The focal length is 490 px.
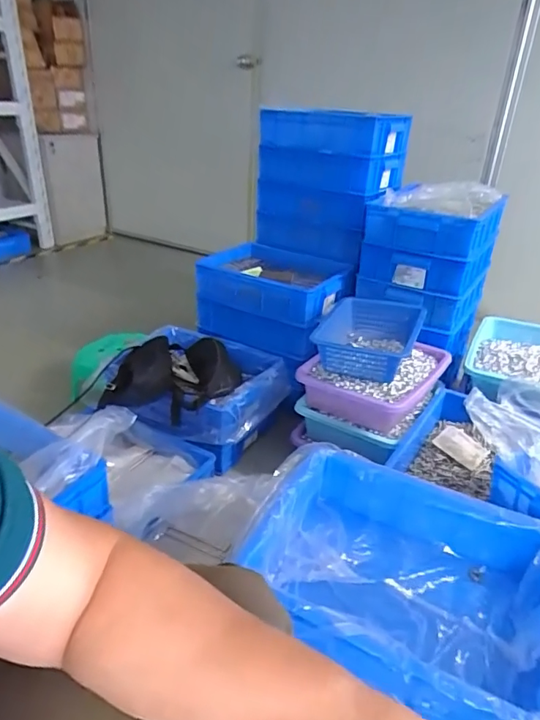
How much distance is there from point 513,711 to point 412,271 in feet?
3.362

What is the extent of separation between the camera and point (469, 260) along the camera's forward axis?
1218 mm

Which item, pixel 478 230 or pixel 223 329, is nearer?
pixel 478 230

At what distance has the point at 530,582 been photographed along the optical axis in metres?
0.715

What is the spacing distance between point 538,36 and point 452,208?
60.6 centimetres

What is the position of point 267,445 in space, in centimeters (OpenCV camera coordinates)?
(-0.8, 25.3, 145.4)

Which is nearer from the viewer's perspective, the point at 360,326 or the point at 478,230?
the point at 478,230

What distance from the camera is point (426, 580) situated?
0.748 meters

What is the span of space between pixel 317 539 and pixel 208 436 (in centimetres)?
48.8

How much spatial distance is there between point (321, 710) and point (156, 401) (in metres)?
1.043

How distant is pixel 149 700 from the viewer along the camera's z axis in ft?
1.012

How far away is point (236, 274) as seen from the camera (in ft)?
4.717

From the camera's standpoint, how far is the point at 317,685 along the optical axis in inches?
11.35

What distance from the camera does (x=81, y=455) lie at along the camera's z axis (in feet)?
2.705

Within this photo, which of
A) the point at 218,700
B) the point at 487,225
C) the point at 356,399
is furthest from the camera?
the point at 487,225

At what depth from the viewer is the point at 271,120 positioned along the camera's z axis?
1714mm

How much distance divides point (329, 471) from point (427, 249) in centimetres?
69.1

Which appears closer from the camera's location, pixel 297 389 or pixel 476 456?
pixel 476 456

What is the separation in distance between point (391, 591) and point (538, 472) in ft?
1.167

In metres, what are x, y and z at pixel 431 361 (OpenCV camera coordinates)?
(0.415, 0.003, 1.259)

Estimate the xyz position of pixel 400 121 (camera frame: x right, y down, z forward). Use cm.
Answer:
(39.4, -71.8, 147.7)

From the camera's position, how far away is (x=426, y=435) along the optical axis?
3.927 ft

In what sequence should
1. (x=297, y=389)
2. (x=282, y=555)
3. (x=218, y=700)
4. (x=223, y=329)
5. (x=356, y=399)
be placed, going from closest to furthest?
1. (x=218, y=700)
2. (x=282, y=555)
3. (x=356, y=399)
4. (x=297, y=389)
5. (x=223, y=329)
